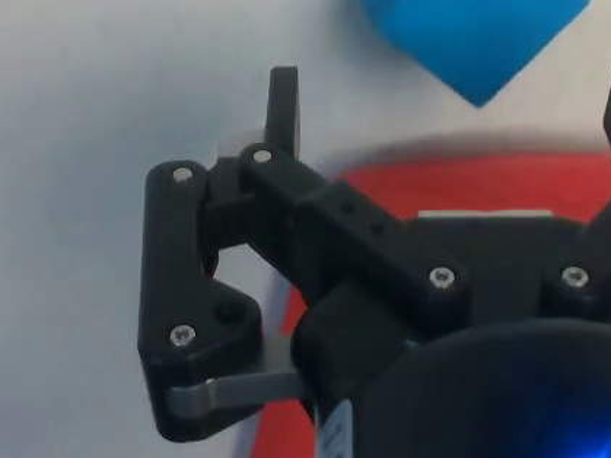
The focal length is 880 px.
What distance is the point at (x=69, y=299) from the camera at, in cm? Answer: roughly 37.6 centimetres
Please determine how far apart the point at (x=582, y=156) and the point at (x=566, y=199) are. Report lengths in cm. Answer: roughly 2.0 centimetres
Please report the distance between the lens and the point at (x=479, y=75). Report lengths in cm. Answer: roughly 27.4 centimetres
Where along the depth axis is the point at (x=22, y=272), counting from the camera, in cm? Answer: roughly 36.5 centimetres
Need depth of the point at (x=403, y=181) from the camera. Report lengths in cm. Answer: roughly 35.0 centimetres
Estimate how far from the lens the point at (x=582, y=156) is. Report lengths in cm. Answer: roughly 36.5 centimetres
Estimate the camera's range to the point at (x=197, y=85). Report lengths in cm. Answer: roughly 32.7 centimetres
